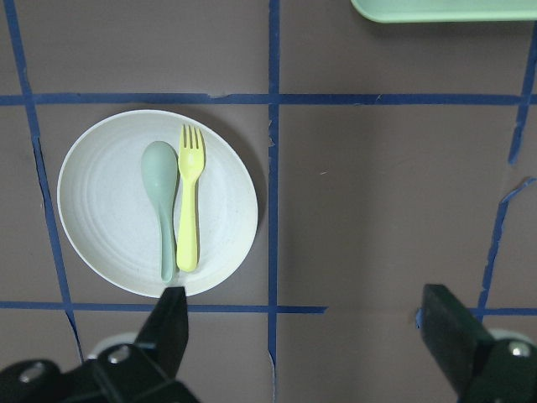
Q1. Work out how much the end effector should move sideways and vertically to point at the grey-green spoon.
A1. Just 0.132 m to the left and 0.029 m up.

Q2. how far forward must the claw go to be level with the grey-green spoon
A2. I'd say 0.242 m.

